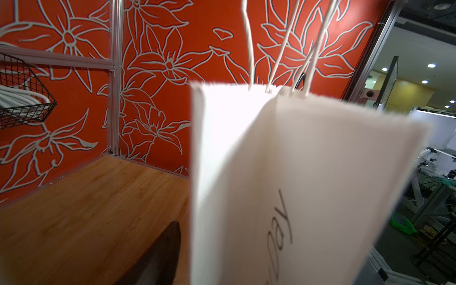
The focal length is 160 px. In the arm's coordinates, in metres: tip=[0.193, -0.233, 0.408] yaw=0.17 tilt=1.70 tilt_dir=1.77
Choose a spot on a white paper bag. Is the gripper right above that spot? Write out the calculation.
White paper bag: pixel (303, 233)
Spot straight below the gripper: below the image
Gap right in the image ≈ 0.030 m
Gap up in the image ≈ -0.017 m, ignoring height (the point only appears above the landing spot because of the viewpoint)
Image right, in the arm's axes = (cos(yaw), sin(yaw)) = (cos(0.17), sin(0.17)) = (0.986, 0.169)
Image up, in the arm's axes = (-sin(yaw), cos(yaw)) = (-0.169, 0.986)
Move = gap right × image right + gap up × image up = 0.030 × (0.986, 0.169) + (-0.017) × (-0.169, 0.986) = (0.032, -0.012) m
Goal = tip + move = (0.193, -0.233) + (0.032, -0.012) = (0.225, -0.245) m
Distance to move = √(0.032² + (-0.012)²) = 0.034 m
Lined up (within 0.02 m)? 0.034 ≥ 0.02, so no
